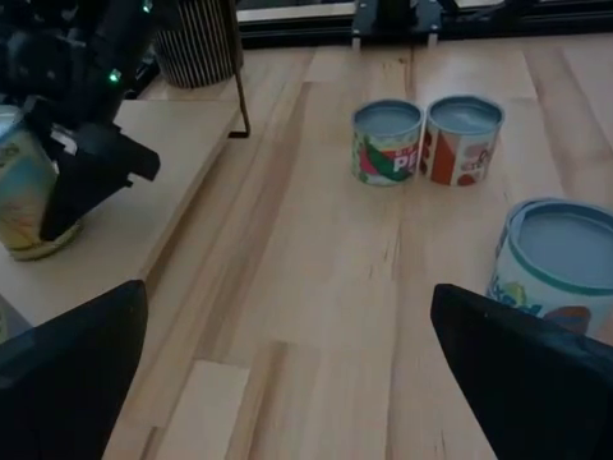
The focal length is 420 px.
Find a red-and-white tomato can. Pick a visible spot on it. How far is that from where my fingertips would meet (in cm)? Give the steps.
Where the fingertips would meet: pixel (300, 306), depth ≈ 11.0 cm
Red-and-white tomato can: pixel (465, 116), depth ≈ 37.1 cm
Ahead = object depth - fingertip depth = 37.1 - 11.0 = 26.1 cm
Right of the fingertips ≈ 17.4 cm
Down from the fingertips ≈ -12.5 cm
Total distance = √(ahead² + right² + down²) = √(26.1² + 17.4² + (-12.5)²) = 33.8 cm
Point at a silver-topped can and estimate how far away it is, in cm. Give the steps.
Location: (388, 119)
Opposite edges: (385, 185), (388, 100)
Size in pixels = √((388 - 385)² + (185 - 100)²) = 85 px
Real size ≈ 7.9 cm
Depth = focal length · real size / size in pixels = 420 · 7.9 / 85 = 39.0 cm
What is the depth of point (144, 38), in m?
0.321
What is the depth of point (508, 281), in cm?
23.7
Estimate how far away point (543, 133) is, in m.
0.421
